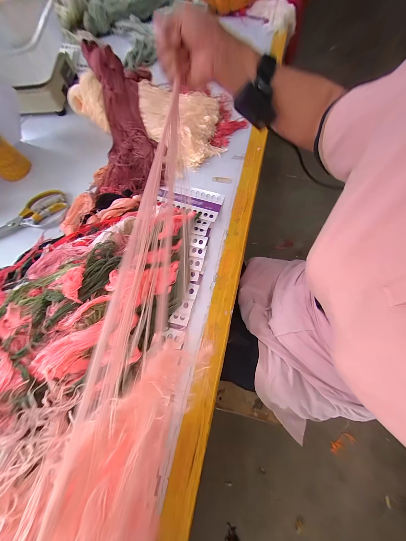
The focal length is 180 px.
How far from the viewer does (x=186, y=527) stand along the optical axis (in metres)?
0.258

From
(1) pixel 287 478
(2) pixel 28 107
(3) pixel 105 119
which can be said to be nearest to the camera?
(3) pixel 105 119

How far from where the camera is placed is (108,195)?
16.11 inches

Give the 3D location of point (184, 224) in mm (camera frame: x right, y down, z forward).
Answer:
(-41, -99, 394)

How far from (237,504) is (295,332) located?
981 millimetres

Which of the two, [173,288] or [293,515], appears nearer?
[173,288]

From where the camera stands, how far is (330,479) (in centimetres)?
80.5

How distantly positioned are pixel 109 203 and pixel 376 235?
47.6cm

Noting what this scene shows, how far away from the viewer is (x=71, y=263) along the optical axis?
0.326 m

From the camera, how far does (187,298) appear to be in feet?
1.163

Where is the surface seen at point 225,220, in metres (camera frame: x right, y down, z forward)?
(0.051, -0.113, 0.413)

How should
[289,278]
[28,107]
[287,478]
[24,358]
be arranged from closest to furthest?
[24,358], [289,278], [28,107], [287,478]

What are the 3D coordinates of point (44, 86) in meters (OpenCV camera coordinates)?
(-0.437, -0.509, 0.501)

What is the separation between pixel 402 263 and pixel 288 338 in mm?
232

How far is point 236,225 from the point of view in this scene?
40.8 cm

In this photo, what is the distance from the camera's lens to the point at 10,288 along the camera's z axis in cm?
33.9

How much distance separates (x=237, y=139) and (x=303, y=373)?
22.65 inches

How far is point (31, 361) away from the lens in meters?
0.270

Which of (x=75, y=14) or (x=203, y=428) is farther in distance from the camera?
(x=75, y=14)

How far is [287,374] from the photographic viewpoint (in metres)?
0.332

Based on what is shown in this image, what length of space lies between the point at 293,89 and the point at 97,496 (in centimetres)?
55.4

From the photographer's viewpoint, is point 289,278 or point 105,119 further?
point 105,119

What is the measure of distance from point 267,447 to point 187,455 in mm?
939
